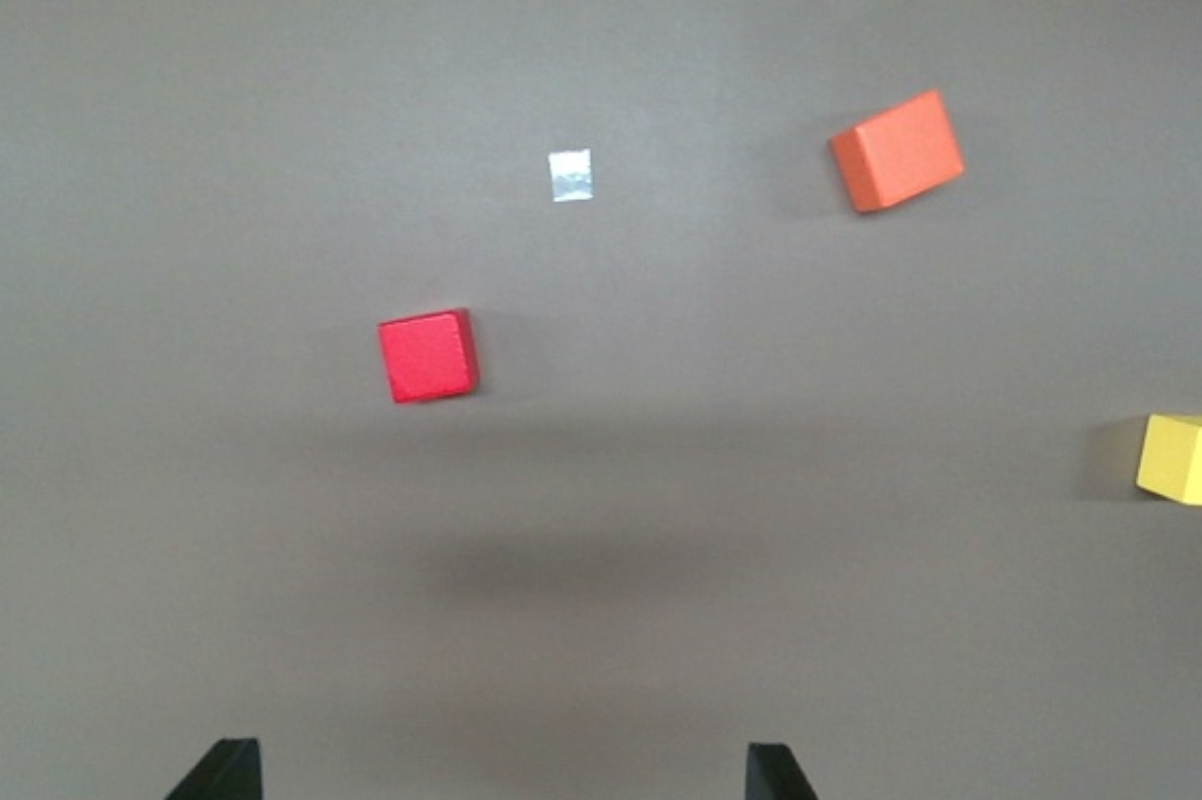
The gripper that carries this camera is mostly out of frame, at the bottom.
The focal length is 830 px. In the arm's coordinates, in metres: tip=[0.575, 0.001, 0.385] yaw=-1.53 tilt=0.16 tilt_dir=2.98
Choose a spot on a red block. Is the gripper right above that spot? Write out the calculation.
Red block: pixel (427, 346)
Going straight down, the gripper lands at: (561, 402)
Error right in the image: about -0.076 m
Error up in the image: about 0.043 m
Image right, in the arm's axes = (cos(yaw), sin(yaw)) = (cos(-1.53), sin(-1.53)) = (0.041, -0.999)
Image up, in the arm's axes = (-sin(yaw), cos(yaw)) = (0.999, 0.041)
Move = error right * image right + error up * image up = -0.076 * (0.041, -0.999) + 0.043 * (0.999, 0.041) = (0.040, 0.078) m
New position = tip + move = (0.575, 0.001) + (0.040, 0.078) = (0.615, 0.079) m
Distance to move = sqrt(0.040^2 + 0.078^2) = 0.088 m
Lined up (within 0.02 m)? 0.088 >= 0.02, so no
